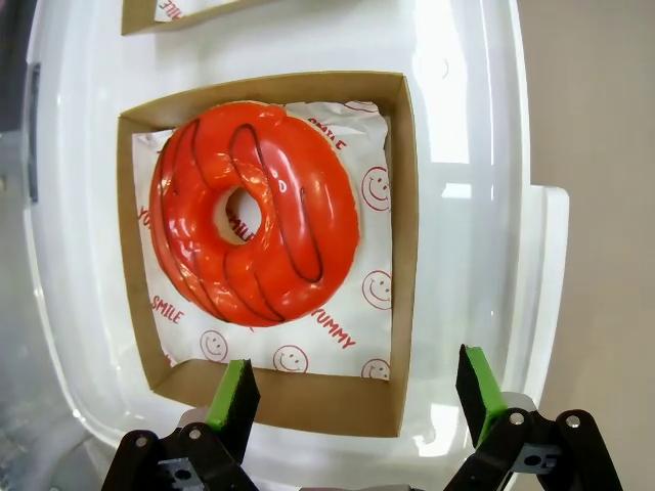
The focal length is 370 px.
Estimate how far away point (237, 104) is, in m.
0.129
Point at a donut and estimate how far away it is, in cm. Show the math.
Position in the image: (262, 281)
Endpoints: (225, 105), (279, 323)
Size in the image = sqrt((279 - 225)^2 + (323 - 105)^2) = 225 px
Real size: about 8.7 cm
Distance = focal length * real size / size in the image = 370 * 8.7 / 225 = 14.3 cm
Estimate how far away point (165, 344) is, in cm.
18.5
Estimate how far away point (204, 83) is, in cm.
16.6
